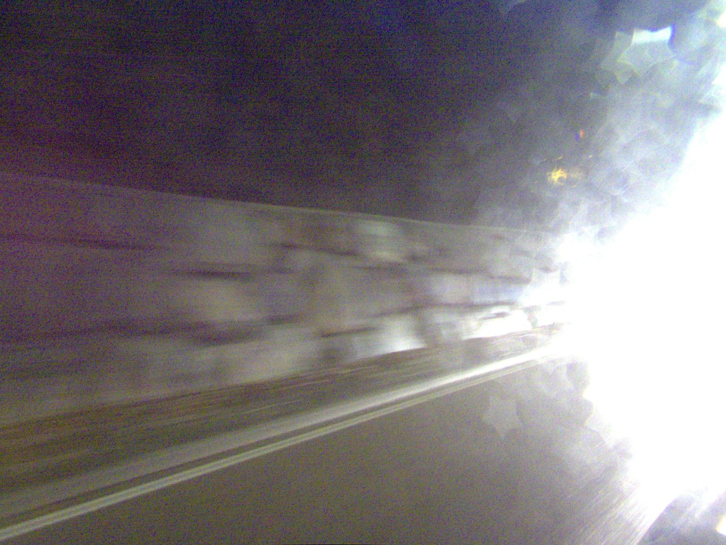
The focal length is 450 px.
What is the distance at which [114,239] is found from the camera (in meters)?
4.33

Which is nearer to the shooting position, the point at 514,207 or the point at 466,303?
the point at 466,303

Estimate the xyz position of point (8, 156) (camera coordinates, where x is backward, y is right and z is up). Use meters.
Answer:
(-6.41, -5.32, 1.68)

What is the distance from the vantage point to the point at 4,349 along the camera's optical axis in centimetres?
354

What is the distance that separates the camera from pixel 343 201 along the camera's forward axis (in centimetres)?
1162

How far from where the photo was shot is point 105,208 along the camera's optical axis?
14.0 feet

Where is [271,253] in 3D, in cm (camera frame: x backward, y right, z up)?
(-566, -116, 23)

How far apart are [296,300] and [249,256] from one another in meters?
0.91

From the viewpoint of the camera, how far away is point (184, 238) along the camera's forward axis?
4.79 meters

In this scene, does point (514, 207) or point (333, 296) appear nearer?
point (333, 296)

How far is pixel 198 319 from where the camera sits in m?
4.74

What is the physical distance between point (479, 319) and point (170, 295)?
5.95 metres

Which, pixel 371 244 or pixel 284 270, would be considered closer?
pixel 284 270

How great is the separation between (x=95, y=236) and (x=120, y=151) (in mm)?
4486

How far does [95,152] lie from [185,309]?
4.57m

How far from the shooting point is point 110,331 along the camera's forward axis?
166 inches

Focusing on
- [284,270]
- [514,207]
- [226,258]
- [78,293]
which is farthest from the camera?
[514,207]

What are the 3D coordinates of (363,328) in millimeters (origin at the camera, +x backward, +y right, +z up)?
(-6668, -1, -791)

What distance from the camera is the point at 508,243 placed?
33.1 feet

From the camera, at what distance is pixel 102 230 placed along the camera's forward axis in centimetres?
423

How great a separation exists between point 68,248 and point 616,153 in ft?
73.7

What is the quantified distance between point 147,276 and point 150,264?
0.40 ft

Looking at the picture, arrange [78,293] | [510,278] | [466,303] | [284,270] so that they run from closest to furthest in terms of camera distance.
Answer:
[78,293] < [284,270] < [466,303] < [510,278]
